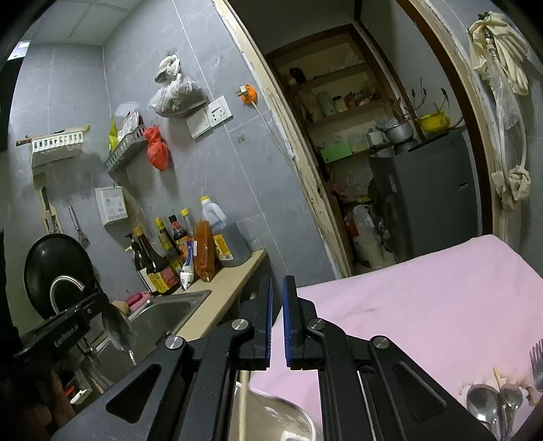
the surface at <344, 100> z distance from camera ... 1588 mm
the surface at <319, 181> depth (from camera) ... 672 mm
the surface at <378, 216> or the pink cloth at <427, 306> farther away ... The surface at <378, 216>
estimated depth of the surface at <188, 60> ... 589 mm
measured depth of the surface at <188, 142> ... 699 mm
